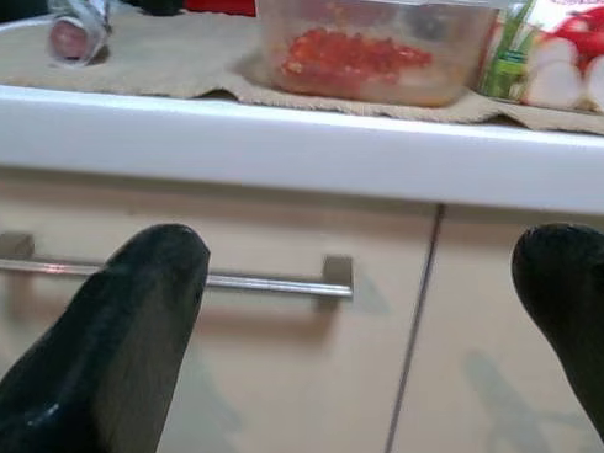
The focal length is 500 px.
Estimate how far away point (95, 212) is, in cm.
27.6
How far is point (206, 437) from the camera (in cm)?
37.0
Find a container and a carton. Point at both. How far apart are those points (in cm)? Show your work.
Container: at (371, 30), depth ≈ 24.0 cm
Carton: at (567, 24), depth ≈ 25.3 cm
Gap in the image plane ≈ 10.2 cm
Depth gap = 25.3 - 24.0 = 1.3 cm
Straight-line distance = sqrt(gap in the image plane^2 + depth gap^2) = sqrt(10.2^2 + 1.3^2) = 10.3 cm
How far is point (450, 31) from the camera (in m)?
0.238
